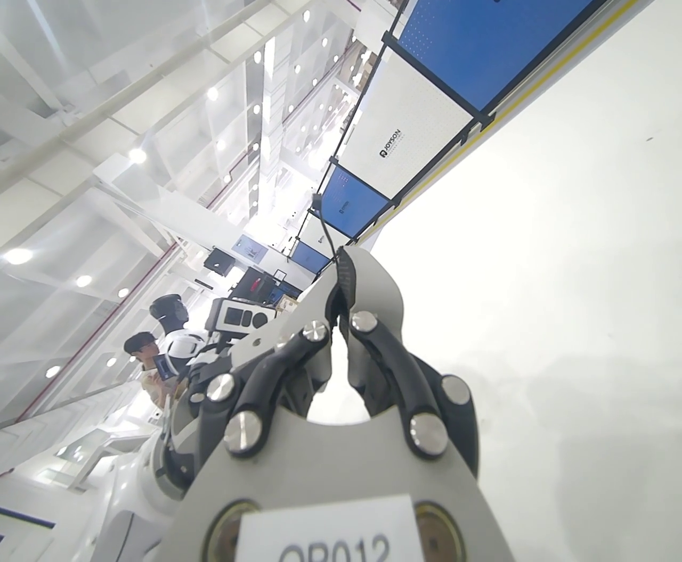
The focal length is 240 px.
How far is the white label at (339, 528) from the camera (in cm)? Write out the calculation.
Physical size ≈ 3.4 cm
Opposite edges: (239, 528), (416, 528)
Size in pixels = 416 - 239 = 177 px
Depth = focal length × physical size / size in pixels = 240 × 3.4 / 177 = 4.6 cm
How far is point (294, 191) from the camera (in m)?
5.655
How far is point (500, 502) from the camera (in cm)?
13.8
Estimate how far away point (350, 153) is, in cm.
244.1
